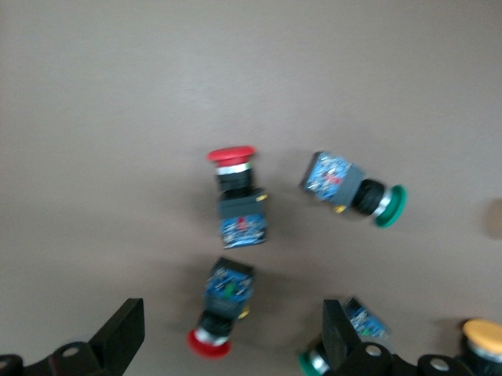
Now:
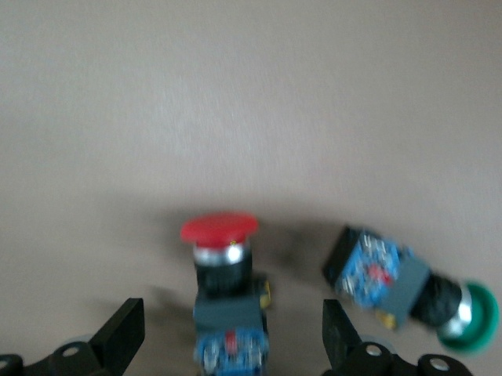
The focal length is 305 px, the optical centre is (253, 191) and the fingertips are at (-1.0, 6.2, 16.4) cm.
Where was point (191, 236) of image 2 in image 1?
[213, 158]
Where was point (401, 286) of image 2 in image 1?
[346, 185]
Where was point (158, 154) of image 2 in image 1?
[187, 109]
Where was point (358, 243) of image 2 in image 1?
[320, 160]
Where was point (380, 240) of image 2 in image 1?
[335, 158]
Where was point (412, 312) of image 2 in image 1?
[352, 201]
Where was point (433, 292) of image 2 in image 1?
[365, 188]
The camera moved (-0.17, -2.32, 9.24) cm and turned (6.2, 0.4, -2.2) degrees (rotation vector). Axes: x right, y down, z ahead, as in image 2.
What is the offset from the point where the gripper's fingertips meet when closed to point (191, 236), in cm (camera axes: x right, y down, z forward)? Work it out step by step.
Match in image 1: (213, 158)
Lens distortion: small
Without the rotation = (213, 158) rotated by (-6.2, -0.4, 2.2) degrees = (212, 190)
Shift in y = 190 − 236 = -46 px
Pixels from centre = 190 − 191 = -1 px
Depth = (focal length × move down − pixels from centre × move ahead) ÷ shift = (305 × (-2.32) − (-1) × 9.24) ÷ (-46) = (-707.6 − (-9.24)) ÷ (-46) = -698.36 ÷ (-46) = 15.2 cm
Right of the camera = (x − centre x) × depth ÷ focal length = (191 − 253) × 15.2 ÷ 305 = -3.1 cm
Down from the camera = (y − centre y) × depth ÷ focal length = (236 − 191) × 15.2 ÷ 305 = 2.2 cm
Offset = (right, down, depth) − fingertips = (-3.1, 2.2, 15.2) − (-1.0, 6.2, 16.4) = (-2.1, -4.0, -1.2) cm
Between the fingers? no
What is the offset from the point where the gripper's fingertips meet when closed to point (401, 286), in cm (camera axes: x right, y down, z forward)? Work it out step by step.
Match in image 1: (346, 185)
Lens distortion: small
Without the rotation = (346, 185) rotated by (-6.2, -0.4, 2.2) degrees = (344, 222)
Shift in y = 222 − 286 = -64 px
Pixels from centre = 222 − 191 = 31 px
Depth = (focal length × move down − pixels from centre × move ahead) ÷ shift = (305 × (-2.32) − 31 × 9.24) ÷ (-64) = (-707.6 − 286.44) ÷ (-64) = -994.04 ÷ (-64) = 15.5 cm
Right of the camera = (x − centre x) × depth ÷ focal length = (401 − 253) × 15.5 ÷ 305 = 7.5 cm
Down from the camera = (y − centre y) × depth ÷ focal length = (286 − 191) × 15.5 ÷ 305 = 4.8 cm
Offset = (right, down, depth) − fingertips = (7.5, 4.8, 15.5) − (-1.0, 6.2, 16.4) = (8.5, -1.4, -0.9) cm
Between the fingers? no
